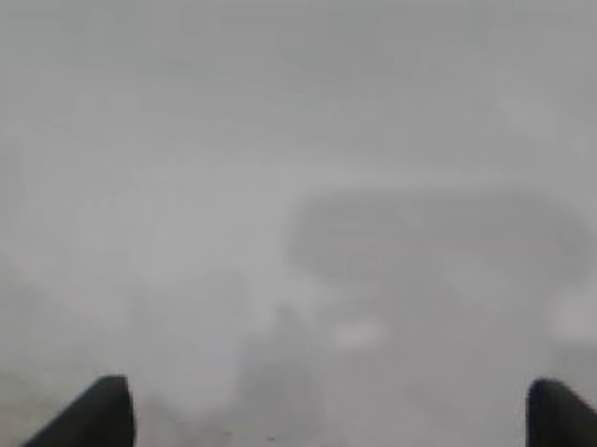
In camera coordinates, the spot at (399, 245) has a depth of 27.3 cm.
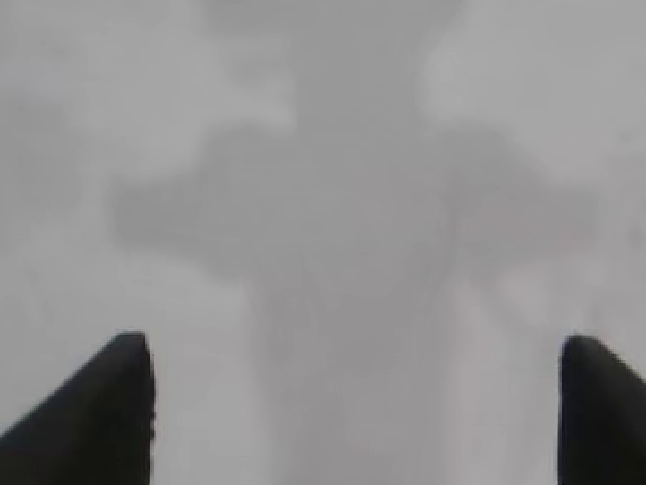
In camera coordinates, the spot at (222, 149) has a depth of 33.0 cm.
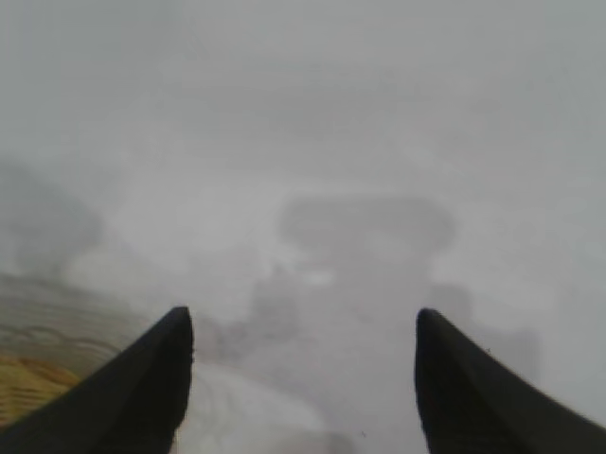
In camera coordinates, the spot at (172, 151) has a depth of 29.6 cm.
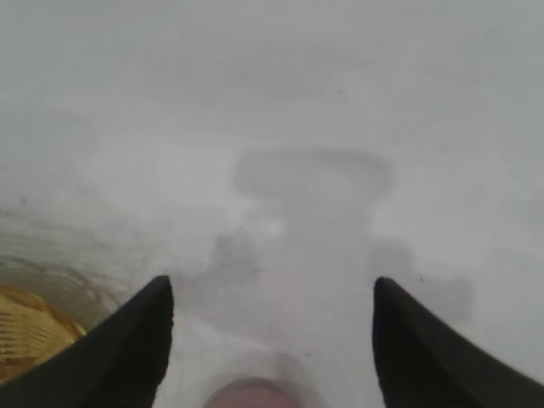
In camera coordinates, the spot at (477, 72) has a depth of 25.9 cm.
